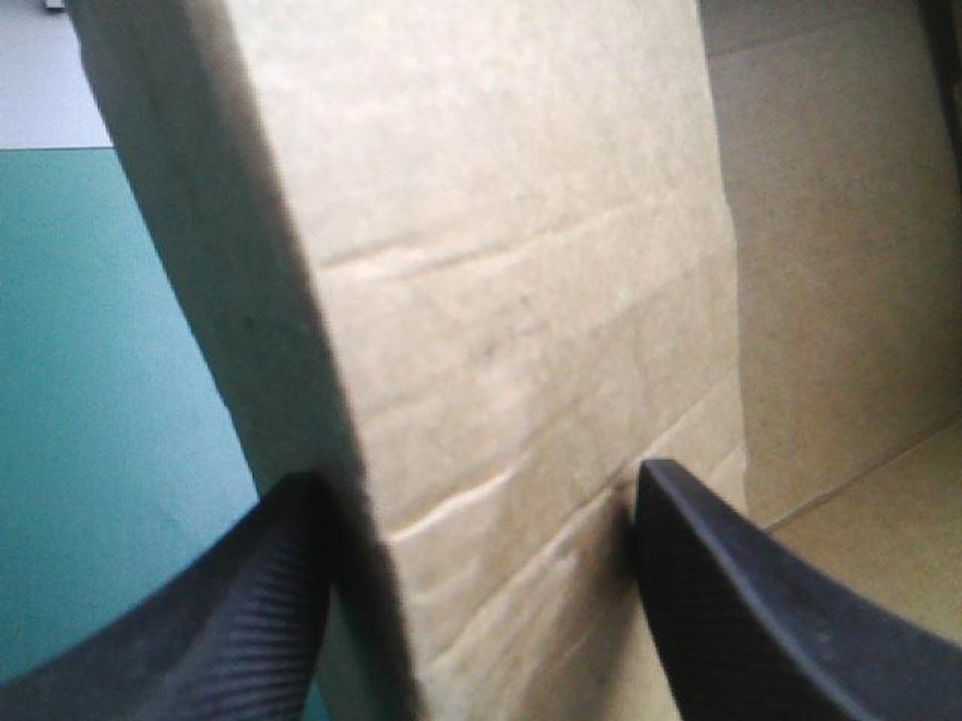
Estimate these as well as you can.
In the wrist camera image, pointing straight at the box at column 526, row 299 requires the gripper to move up.
To be in line with the box at column 526, row 299, the fingertips should slide 0.6 cm right.
